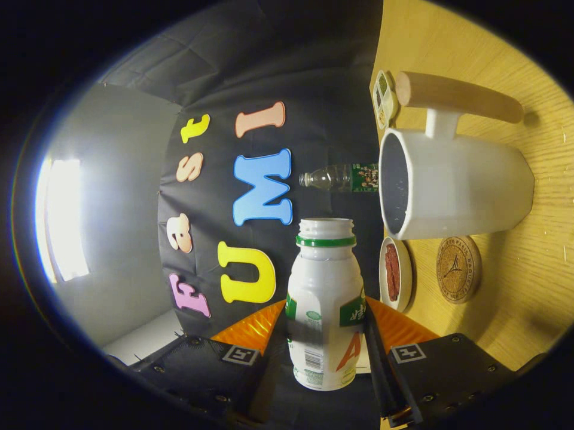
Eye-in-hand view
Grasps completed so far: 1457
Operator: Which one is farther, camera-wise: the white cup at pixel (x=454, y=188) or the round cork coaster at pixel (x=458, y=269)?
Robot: The round cork coaster
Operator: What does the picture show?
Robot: A fisheye view shows a gripper holding a white and green bottle near a white mug on a wooden surface, with colorful letters on a black cloth behind.
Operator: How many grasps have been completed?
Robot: 1457 grasps have been completed so far.
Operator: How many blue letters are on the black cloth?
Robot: One
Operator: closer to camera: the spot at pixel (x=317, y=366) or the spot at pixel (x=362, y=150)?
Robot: The spot at pixel (x=317, y=366)
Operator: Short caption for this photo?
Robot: Gripper holding a bottle
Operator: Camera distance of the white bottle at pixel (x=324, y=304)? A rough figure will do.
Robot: 93 mm
